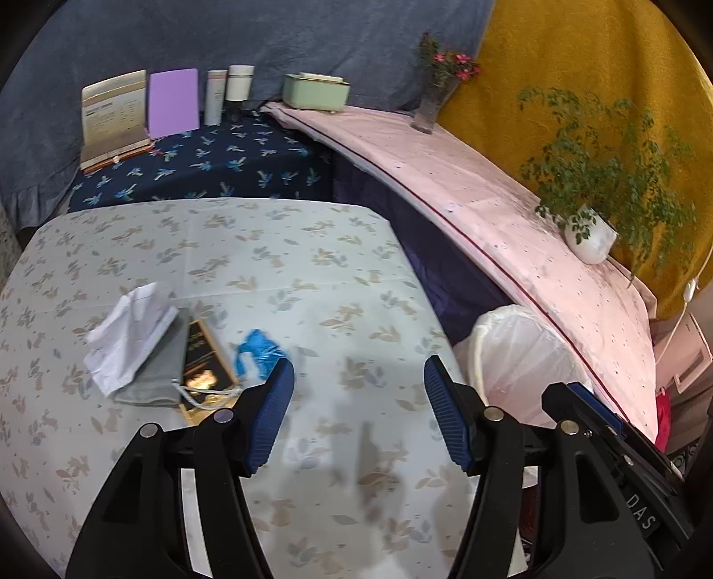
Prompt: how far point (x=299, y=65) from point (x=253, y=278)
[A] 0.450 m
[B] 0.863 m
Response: [B]

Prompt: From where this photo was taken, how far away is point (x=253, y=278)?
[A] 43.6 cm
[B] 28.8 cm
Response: [B]

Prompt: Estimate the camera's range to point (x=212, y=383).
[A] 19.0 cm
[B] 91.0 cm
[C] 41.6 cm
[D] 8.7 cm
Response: [A]

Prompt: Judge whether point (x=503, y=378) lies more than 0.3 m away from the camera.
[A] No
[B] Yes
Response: [B]

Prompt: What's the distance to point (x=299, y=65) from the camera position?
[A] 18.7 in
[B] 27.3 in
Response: [B]

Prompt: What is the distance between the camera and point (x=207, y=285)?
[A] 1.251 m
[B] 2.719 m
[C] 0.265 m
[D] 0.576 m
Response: [C]

